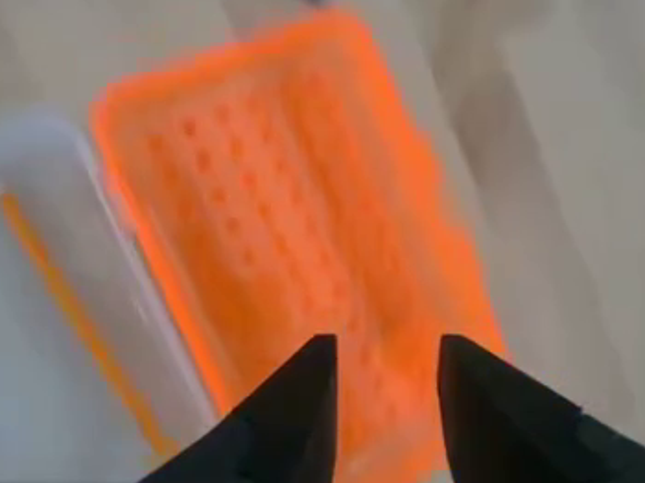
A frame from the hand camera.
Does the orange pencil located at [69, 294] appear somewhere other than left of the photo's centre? no
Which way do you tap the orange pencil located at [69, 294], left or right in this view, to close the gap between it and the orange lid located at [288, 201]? right
